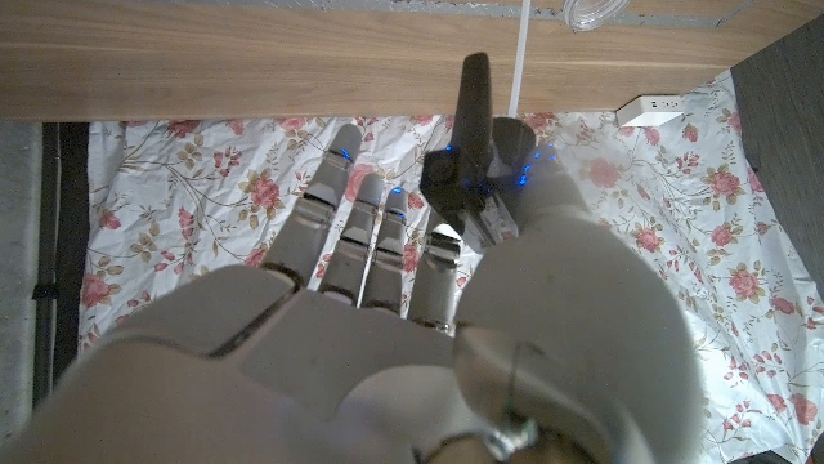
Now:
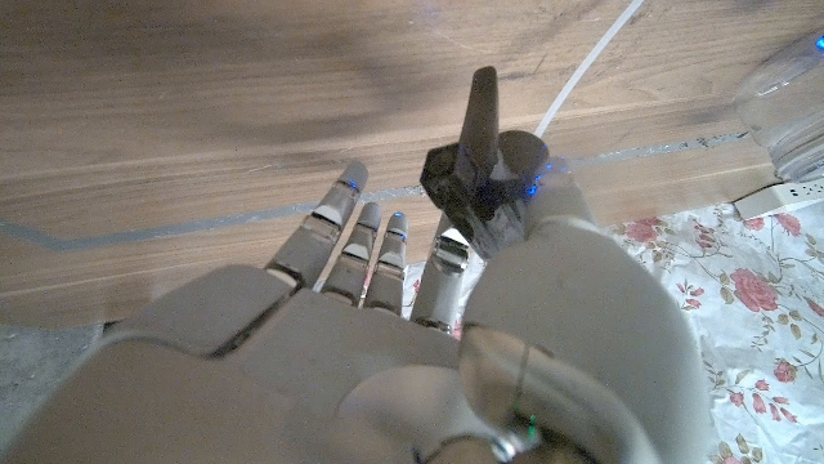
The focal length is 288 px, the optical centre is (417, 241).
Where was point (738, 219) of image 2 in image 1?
[615, 126]
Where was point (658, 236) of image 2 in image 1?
[548, 126]
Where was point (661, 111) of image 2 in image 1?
out of view
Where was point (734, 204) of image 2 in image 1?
[616, 113]
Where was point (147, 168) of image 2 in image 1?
out of view
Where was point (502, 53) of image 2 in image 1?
out of view
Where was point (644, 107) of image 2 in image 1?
out of view
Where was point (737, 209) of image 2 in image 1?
[616, 117]
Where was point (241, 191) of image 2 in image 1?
out of view
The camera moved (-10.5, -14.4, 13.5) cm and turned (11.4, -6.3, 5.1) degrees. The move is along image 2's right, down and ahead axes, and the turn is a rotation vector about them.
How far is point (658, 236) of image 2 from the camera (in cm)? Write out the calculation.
Match in image 1: (548, 126)
Lens distortion: small
Corrected for the turn = (548, 126) rotated by (-11.4, 6.3, -5.1) degrees = (570, 172)
Parallax in x = 570 - 658 = -88 px
Pixels from centre = 570 - 417 = 153 px
Depth = (focal length * move right - pixels from centre * move ahead) / parallax = (288 * (-10.5) - 153 * 13.5) / (-88) = (-3024 - 2065.5) / (-88) = -5089.5 / (-88) = 57.8 cm
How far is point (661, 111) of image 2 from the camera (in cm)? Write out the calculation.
Match in image 1: out of view, so can't triangulate
Estimated depth ~ 26.5 cm
